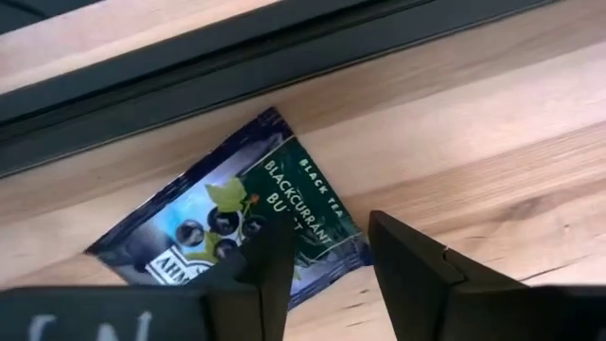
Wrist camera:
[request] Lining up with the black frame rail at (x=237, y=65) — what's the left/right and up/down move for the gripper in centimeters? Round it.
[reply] left 3 centimetres, up 5 centimetres
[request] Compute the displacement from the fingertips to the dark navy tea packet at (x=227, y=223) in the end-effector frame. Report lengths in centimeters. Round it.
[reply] left 3 centimetres, up 1 centimetre, back 1 centimetre
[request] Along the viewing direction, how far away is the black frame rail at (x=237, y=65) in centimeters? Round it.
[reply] 8 centimetres
